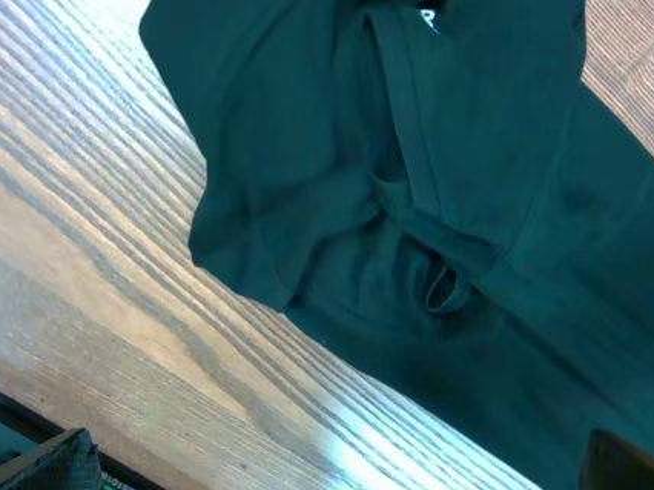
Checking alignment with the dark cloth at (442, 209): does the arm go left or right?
right
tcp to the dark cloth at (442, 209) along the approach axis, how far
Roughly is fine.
19cm
